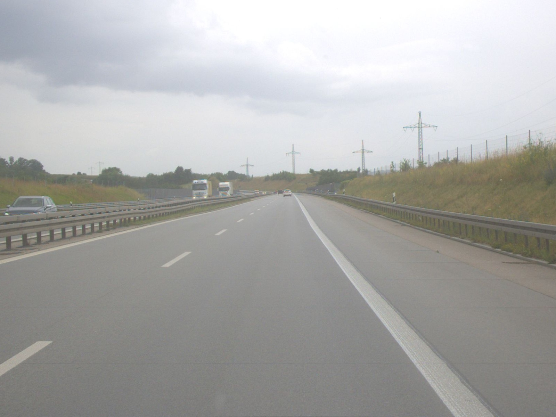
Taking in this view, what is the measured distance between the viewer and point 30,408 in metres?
8.48

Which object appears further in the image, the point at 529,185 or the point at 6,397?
the point at 529,185

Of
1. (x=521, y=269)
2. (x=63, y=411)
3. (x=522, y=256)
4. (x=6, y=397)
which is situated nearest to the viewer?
(x=63, y=411)

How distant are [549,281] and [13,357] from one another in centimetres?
1156

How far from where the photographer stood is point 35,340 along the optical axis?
39.7 ft

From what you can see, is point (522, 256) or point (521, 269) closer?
point (521, 269)

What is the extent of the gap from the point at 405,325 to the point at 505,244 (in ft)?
56.7

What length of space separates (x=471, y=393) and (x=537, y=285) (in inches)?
420

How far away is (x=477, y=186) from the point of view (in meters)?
55.9

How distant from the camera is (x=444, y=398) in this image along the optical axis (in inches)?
345

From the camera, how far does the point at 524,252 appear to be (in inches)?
1085

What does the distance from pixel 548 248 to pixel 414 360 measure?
51.1 feet

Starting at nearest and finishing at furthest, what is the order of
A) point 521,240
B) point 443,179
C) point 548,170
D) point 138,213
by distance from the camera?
point 521,240, point 548,170, point 138,213, point 443,179

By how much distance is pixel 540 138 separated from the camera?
45.8 meters

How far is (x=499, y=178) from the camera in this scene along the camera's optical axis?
5144 centimetres

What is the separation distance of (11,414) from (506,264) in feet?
58.2

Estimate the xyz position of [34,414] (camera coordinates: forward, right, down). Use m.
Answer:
(8.09, -1.64, 1.39)

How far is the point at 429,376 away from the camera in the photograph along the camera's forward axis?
9709 millimetres

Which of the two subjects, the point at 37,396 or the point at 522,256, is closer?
the point at 37,396

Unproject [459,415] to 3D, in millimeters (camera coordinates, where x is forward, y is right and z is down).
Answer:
(8130, 1244, 1408)

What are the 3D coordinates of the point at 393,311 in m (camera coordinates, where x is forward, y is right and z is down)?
(15.06, 1.46, 1.30)

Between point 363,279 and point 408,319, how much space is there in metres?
6.38

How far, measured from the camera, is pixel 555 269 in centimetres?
2319
